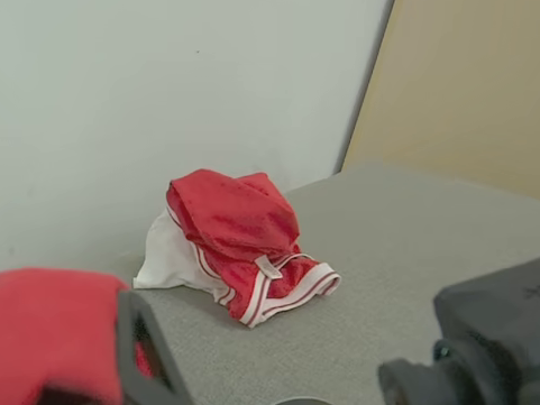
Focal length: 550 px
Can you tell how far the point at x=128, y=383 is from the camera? 7.7 cm.
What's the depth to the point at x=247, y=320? 55.6 cm.
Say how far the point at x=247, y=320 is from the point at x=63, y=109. 45.7 cm.
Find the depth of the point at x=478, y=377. 11.7 cm.
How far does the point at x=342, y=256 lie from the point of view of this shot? 74.9 cm.
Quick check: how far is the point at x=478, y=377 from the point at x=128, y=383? 7.2 cm.
